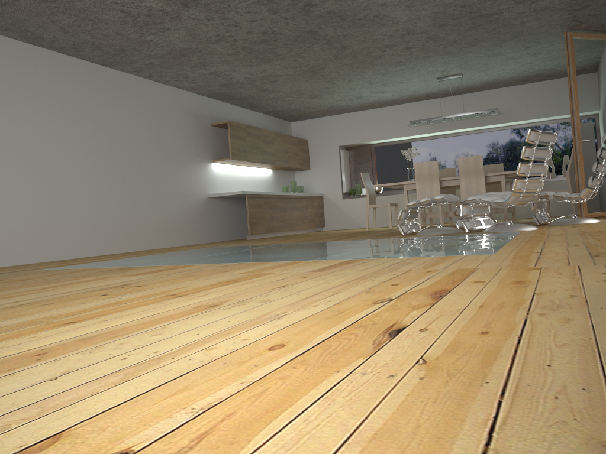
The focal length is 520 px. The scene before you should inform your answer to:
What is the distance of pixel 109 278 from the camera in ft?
10.1

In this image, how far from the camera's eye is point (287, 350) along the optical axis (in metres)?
1.07

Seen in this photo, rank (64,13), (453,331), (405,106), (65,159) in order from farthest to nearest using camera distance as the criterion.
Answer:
(405,106) → (65,159) → (64,13) → (453,331)

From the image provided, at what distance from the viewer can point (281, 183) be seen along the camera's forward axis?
1103 cm

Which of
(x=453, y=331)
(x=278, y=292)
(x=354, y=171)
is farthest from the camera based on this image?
(x=354, y=171)

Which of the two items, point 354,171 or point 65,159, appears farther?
point 354,171

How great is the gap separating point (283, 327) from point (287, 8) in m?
4.75

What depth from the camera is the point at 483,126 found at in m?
9.90

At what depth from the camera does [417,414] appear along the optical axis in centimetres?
68

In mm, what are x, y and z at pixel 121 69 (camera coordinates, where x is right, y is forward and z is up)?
(-2428, 7021, 1900)

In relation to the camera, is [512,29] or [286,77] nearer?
[512,29]

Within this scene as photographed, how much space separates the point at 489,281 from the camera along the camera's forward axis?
6.03 ft

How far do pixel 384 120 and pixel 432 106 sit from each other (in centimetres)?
99

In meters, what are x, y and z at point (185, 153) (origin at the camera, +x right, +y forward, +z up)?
(-1.84, 8.22, 0.91)

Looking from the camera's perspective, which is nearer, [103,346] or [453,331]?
[453,331]

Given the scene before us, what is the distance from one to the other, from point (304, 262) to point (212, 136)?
19.9 ft

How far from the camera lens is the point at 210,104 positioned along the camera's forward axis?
8940 mm

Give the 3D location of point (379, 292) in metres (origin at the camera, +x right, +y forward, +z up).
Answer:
(0.26, 1.77, -0.27)

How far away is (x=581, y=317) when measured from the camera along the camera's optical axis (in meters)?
1.17

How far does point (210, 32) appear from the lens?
19.4 feet

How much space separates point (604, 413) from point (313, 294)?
4.05 feet

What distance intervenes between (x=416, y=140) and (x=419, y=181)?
2.99m

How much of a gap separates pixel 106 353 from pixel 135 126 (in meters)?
6.58
